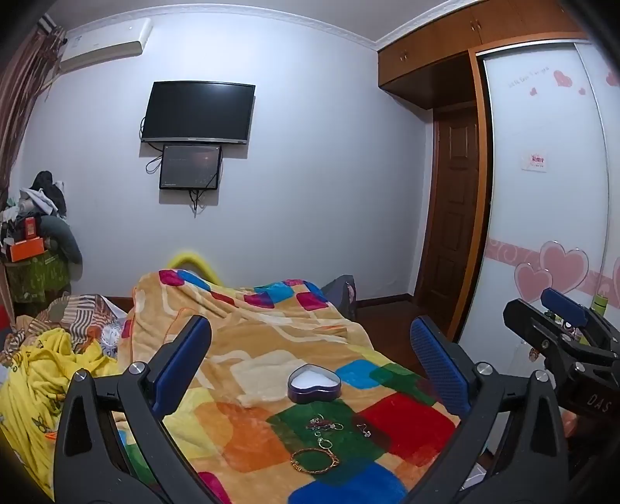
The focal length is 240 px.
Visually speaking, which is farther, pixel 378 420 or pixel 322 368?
pixel 322 368

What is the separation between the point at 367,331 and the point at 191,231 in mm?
1497

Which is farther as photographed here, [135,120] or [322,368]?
[135,120]

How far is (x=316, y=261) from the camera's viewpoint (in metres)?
1.867

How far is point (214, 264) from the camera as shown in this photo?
1.567 metres

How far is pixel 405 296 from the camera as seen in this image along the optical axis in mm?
2376

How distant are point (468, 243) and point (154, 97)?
2.599 meters

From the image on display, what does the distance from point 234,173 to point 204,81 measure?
0.708 metres

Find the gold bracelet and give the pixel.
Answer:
[315,461]

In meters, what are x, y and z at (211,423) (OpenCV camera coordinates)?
(-0.144, 0.252, 0.255)

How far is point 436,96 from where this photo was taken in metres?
1.607

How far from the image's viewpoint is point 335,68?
5.062ft

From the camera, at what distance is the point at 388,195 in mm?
2004

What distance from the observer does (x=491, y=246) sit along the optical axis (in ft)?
3.263

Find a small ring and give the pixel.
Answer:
(325, 444)

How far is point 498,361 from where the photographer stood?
867 millimetres

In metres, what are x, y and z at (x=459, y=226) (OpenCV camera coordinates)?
(1.297, -0.204, 1.785)

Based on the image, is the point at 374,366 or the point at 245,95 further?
the point at 245,95

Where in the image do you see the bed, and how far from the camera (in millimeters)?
(248,349), 513 millimeters

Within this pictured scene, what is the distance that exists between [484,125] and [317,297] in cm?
127.3

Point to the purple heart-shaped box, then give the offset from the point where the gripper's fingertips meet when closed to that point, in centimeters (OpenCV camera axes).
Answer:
(315, 385), offset (0.9, 21.2, 25.4)
